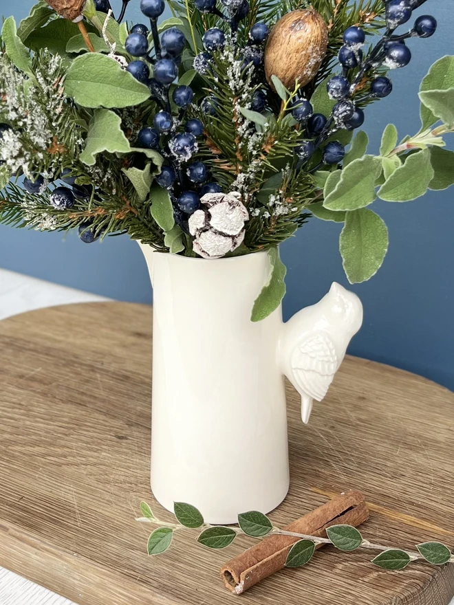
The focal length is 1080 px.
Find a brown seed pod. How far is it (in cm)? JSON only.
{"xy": [296, 47], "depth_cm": 49.6}
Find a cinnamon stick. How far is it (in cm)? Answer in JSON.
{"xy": [281, 544], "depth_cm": 58.0}
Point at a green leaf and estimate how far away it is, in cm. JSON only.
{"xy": [102, 83], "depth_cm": 48.8}
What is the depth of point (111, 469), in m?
0.663
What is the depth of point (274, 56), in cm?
50.4
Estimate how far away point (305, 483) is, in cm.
65.5
